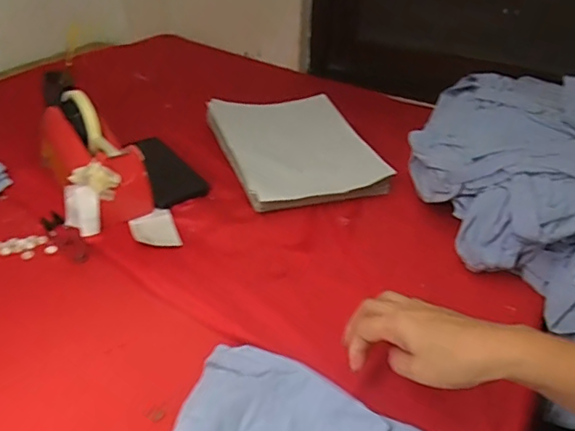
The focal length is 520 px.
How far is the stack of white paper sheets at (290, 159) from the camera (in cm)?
82.7
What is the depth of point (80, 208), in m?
0.637
